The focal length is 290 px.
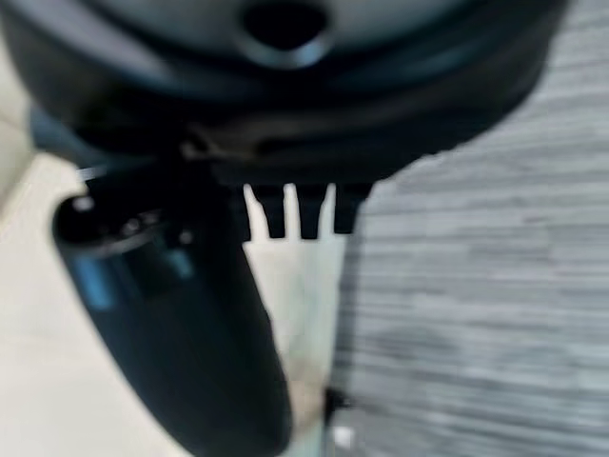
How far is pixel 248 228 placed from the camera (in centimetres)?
10.9

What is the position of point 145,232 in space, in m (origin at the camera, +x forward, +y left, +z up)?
(0.067, 0.037, 0.001)

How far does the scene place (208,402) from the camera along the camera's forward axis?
0.084 meters

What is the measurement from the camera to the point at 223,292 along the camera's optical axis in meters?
0.079

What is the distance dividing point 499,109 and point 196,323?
0.295ft

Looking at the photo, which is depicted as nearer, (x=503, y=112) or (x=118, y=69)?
(x=118, y=69)

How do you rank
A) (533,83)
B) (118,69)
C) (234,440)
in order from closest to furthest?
(118,69) → (533,83) → (234,440)

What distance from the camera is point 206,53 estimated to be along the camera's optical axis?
4.7 centimetres

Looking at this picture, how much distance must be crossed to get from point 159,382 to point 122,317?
0.075 ft

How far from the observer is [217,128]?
57 mm

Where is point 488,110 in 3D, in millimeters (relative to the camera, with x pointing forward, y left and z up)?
(64, -41, 28)

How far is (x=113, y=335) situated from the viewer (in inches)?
2.81

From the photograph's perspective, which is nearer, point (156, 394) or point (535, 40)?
point (535, 40)

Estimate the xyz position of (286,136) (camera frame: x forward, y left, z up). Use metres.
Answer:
(0.062, 0.004, 0.022)

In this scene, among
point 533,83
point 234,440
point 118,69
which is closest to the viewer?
point 118,69

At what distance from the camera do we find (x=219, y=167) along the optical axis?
0.227 ft

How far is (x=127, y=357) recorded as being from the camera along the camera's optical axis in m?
0.075

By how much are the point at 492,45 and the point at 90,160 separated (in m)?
0.084

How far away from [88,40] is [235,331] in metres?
0.072

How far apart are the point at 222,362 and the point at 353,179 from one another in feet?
0.210

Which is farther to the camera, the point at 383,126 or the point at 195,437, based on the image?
the point at 195,437

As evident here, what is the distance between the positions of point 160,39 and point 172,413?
9.0 centimetres

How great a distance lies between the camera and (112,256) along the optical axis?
6.6 centimetres
